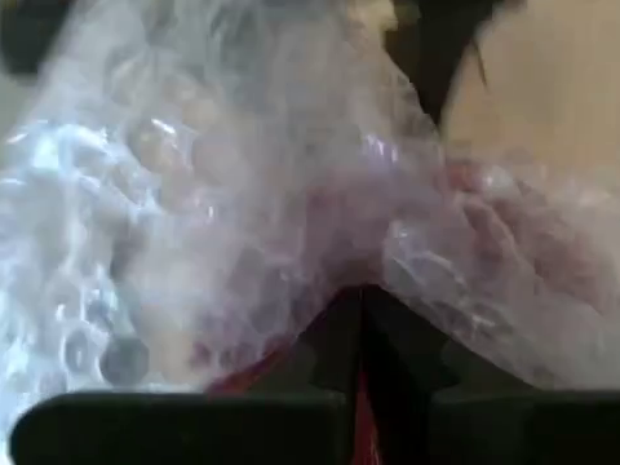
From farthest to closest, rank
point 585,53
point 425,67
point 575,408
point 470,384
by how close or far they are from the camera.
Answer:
1. point 585,53
2. point 425,67
3. point 470,384
4. point 575,408

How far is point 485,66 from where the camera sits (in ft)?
0.606

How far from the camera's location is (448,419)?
4.7cm

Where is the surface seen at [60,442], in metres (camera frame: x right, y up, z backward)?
(-0.021, -0.018, -0.035)

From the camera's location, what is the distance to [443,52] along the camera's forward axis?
12.2 cm

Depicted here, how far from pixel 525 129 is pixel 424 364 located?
0.149m

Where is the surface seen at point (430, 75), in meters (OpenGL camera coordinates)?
(0.037, 0.047, -0.125)

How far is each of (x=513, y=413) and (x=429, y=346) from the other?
0.032 metres

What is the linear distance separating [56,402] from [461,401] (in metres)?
0.039

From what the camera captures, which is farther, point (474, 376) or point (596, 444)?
point (474, 376)

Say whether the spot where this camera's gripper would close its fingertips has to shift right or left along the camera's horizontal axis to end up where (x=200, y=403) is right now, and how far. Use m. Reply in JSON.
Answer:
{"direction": "left", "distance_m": 0.023}

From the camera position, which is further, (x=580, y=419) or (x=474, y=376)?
(x=474, y=376)

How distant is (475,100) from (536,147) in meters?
0.034

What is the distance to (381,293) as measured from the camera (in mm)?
96

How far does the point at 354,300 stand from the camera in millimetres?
92

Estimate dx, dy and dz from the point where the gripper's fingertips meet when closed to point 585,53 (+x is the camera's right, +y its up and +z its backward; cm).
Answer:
(10.3, 9.5, -6.4)

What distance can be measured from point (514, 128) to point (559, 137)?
0.72 inches

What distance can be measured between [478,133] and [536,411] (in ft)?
0.550

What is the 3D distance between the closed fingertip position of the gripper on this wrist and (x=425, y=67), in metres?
0.073

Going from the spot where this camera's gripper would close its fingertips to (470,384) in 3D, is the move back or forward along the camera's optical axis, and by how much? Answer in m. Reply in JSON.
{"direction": "back", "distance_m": 0.051}

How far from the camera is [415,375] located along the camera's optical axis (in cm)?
6.3

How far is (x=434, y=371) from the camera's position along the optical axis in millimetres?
61

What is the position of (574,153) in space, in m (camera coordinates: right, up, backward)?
(0.110, 0.033, -0.169)

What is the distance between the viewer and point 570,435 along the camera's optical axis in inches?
1.35

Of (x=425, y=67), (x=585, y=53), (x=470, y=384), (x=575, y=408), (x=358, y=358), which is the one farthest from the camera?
(x=585, y=53)

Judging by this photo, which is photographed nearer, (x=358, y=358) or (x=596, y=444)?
(x=596, y=444)

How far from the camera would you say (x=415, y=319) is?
80 millimetres
